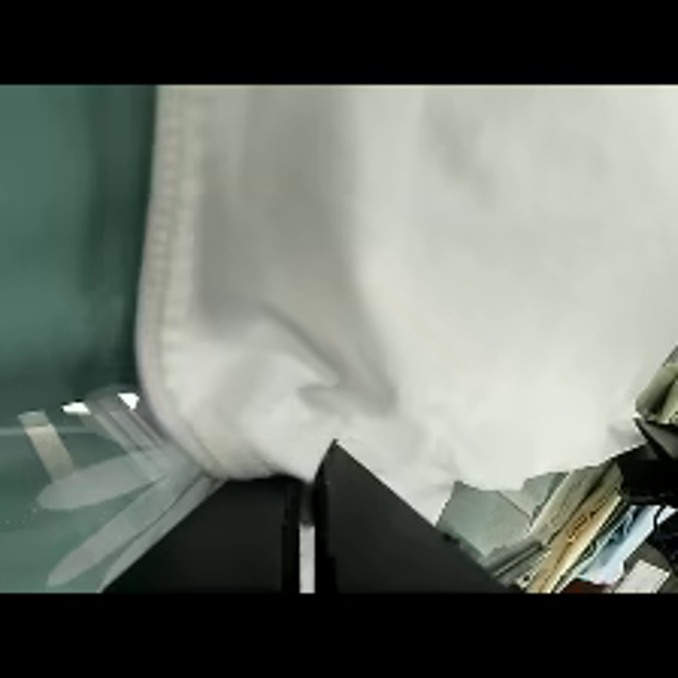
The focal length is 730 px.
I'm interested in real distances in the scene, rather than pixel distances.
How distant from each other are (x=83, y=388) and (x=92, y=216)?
0.034 metres

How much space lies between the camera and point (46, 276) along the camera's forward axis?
114 mm

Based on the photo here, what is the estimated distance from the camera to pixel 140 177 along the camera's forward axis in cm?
11.7

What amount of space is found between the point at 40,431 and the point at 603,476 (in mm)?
871

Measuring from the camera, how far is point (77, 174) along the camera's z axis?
0.108 metres

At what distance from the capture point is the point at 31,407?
0.127 m

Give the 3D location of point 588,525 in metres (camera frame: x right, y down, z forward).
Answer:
(0.338, 0.216, 0.900)

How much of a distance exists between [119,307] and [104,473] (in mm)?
42

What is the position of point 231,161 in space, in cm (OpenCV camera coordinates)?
(-1.6, -3.5, 13.4)

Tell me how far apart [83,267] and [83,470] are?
0.048 meters

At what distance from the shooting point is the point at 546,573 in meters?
0.920

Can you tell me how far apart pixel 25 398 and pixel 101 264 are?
0.027 meters

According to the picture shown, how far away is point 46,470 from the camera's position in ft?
0.457

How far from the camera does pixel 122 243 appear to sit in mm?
122

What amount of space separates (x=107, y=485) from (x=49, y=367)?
0.132ft

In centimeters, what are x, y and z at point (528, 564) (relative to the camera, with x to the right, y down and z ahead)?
(24.0, 24.2, 82.1)

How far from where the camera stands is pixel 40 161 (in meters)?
0.103

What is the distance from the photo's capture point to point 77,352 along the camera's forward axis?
127 millimetres
